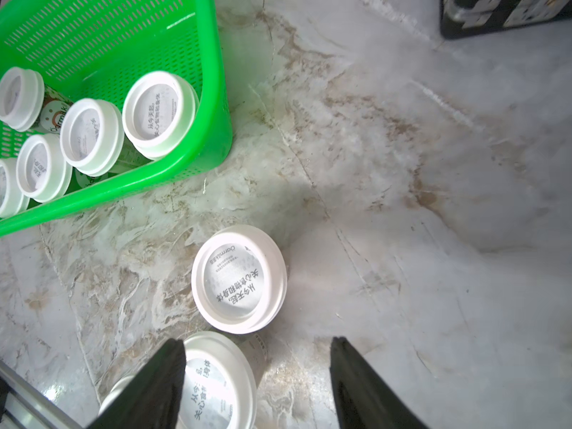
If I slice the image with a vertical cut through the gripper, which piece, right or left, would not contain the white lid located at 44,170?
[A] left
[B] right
[B]
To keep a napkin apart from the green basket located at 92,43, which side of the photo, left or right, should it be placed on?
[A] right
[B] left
[A]
